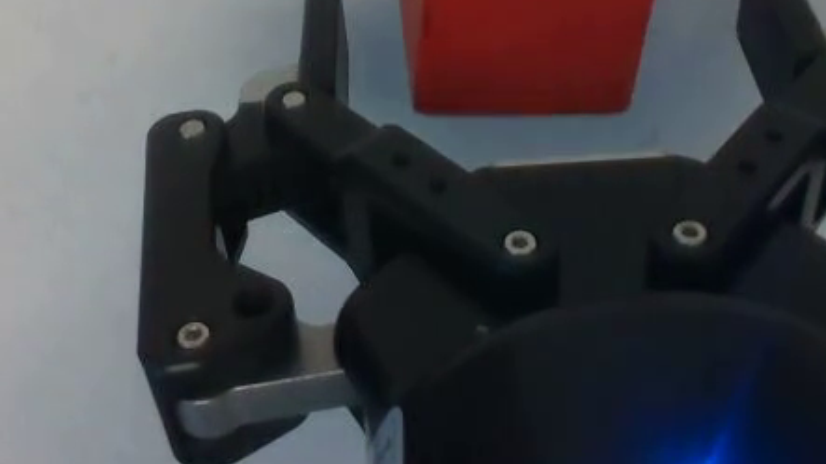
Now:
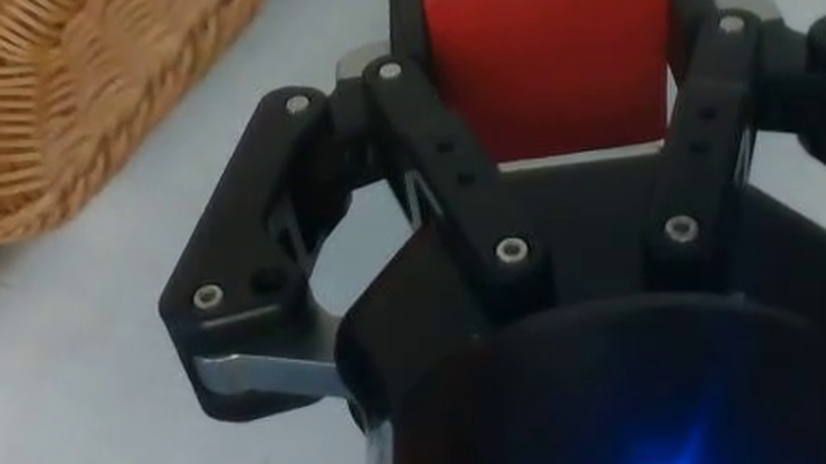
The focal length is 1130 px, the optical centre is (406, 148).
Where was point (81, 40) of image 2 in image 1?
out of view
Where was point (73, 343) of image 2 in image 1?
out of view
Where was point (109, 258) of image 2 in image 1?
out of view
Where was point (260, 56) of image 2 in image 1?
out of view
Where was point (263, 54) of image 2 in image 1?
out of view
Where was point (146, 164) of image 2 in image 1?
out of view
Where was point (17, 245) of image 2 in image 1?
out of view
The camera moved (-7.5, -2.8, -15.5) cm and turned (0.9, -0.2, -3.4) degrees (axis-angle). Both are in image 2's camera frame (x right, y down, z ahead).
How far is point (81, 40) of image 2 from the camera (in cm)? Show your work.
Match in image 1: out of view, so can't triangulate
Depth by eye ≈ 38.5 cm
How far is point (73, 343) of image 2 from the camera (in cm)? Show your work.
Match in image 1: out of view, so can't triangulate
Depth by eye ≈ 52.2 cm
